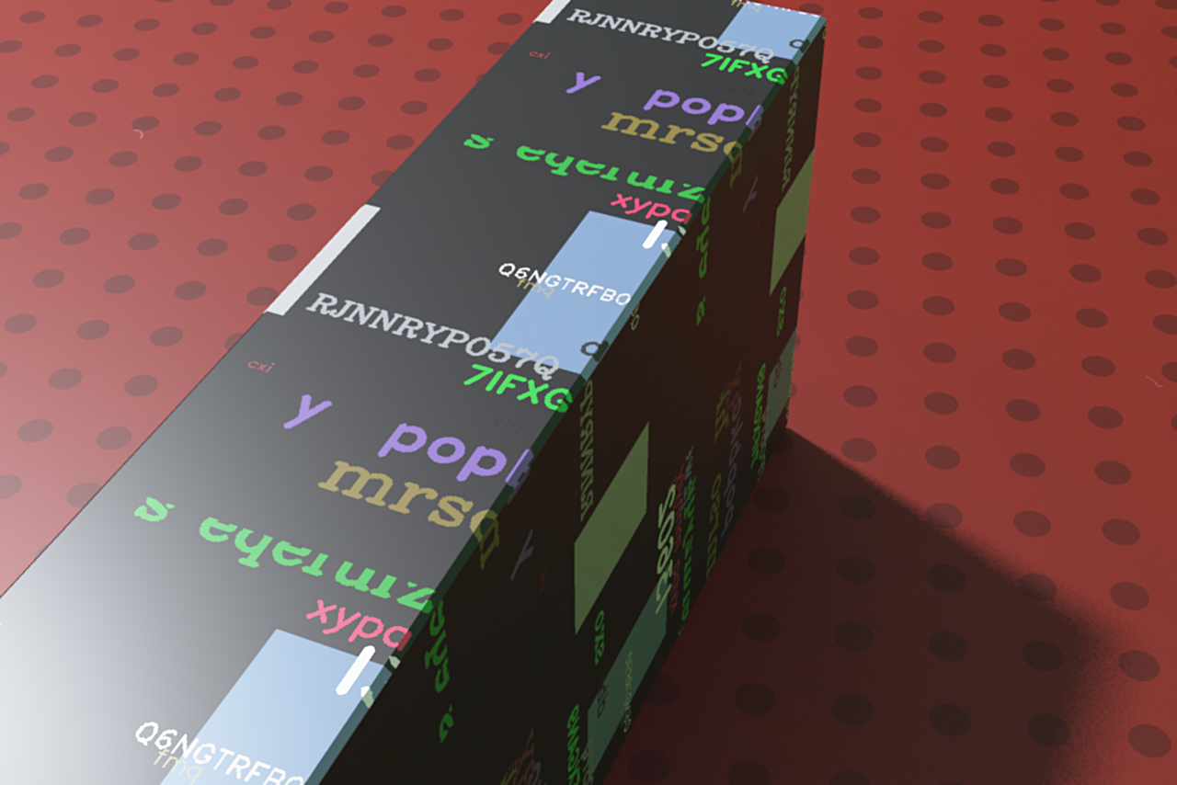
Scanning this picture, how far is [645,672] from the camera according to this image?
0.846ft

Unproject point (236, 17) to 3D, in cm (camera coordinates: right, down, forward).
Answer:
(-8.8, -9.3, 42.8)

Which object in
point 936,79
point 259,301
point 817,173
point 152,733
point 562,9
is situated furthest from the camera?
point 936,79

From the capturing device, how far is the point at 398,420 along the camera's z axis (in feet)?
0.618

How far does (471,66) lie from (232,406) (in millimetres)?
234

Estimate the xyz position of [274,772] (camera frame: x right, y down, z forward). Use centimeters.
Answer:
(-2.8, 3.4, 15.3)

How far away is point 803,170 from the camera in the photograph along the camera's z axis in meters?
0.270

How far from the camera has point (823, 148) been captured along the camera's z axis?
0.382 m

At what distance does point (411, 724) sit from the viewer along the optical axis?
171 mm

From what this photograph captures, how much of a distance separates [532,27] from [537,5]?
18.3 centimetres

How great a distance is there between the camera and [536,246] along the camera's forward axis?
21.3 cm

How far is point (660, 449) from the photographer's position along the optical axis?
0.764 feet

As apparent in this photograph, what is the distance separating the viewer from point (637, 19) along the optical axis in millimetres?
257

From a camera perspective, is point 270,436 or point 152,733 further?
point 270,436

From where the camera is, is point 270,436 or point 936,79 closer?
point 270,436

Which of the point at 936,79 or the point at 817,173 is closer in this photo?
the point at 817,173

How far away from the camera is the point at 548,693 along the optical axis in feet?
0.698

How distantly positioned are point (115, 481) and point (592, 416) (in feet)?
0.178

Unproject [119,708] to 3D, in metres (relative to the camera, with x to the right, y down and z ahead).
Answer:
(-0.043, 0.029, 0.158)

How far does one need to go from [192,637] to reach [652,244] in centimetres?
7.9

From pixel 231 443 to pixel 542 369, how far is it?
1.40 inches

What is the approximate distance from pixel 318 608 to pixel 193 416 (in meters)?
0.033

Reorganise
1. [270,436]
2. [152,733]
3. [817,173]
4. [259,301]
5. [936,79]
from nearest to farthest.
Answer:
1. [152,733]
2. [270,436]
3. [259,301]
4. [817,173]
5. [936,79]
